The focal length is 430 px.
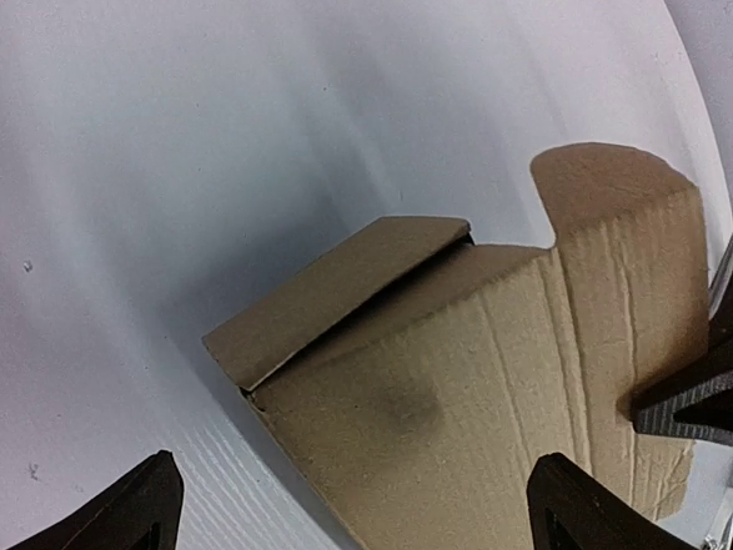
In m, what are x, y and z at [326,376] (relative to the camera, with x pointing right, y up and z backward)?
(-0.010, -0.026, -0.109)

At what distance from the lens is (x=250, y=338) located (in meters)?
0.14

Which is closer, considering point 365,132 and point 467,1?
point 365,132

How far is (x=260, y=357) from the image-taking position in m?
0.12

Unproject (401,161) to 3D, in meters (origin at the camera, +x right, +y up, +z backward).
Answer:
(0.018, 0.059, -0.215)

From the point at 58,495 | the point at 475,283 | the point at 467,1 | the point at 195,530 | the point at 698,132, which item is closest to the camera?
the point at 475,283

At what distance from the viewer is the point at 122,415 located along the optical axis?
0.499 ft

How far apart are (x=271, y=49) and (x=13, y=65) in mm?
125

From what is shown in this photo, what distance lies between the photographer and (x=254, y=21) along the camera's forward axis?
17.8 cm

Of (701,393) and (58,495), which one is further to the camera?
(58,495)

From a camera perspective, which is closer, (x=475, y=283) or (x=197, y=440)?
(x=475, y=283)

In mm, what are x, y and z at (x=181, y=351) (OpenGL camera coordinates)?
(-77, -32, -165)

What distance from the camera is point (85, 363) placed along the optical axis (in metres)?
0.15

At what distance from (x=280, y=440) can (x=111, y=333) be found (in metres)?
0.09

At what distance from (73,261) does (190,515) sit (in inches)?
4.90

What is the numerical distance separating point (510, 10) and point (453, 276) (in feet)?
0.83

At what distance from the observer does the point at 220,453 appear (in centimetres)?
17.1

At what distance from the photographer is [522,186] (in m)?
0.26

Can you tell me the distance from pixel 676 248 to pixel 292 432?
0.13 metres

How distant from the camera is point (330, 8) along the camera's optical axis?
0.20 m

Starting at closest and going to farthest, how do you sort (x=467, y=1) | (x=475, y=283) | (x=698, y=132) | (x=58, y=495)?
(x=475, y=283), (x=58, y=495), (x=467, y=1), (x=698, y=132)

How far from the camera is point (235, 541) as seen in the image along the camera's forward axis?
0.17 meters
